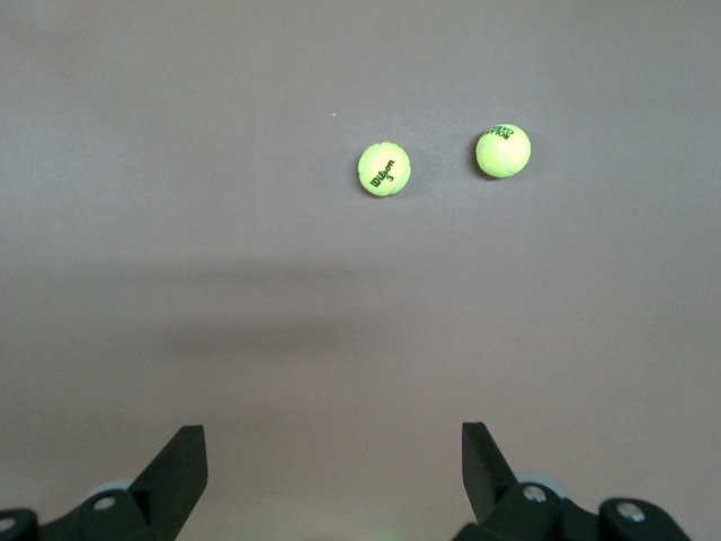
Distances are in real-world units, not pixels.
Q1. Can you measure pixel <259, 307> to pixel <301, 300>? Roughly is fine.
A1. 0.06 meters

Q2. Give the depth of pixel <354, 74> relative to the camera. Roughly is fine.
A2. 0.59 meters

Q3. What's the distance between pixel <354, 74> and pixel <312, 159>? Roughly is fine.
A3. 0.13 meters

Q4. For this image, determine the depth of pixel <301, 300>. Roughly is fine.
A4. 0.63 meters

